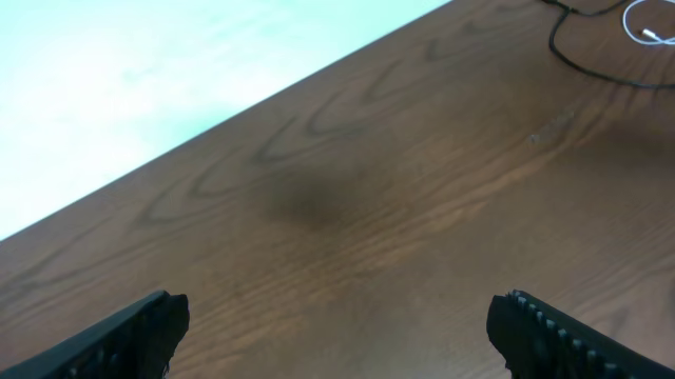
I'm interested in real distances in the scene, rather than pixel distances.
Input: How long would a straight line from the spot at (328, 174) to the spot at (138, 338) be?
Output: 0.434 meters
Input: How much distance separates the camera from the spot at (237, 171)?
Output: 0.534 meters
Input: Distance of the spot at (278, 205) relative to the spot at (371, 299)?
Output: 0.185 meters
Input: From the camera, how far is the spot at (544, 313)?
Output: 0.078 meters
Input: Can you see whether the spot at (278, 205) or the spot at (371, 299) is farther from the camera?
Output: The spot at (278, 205)
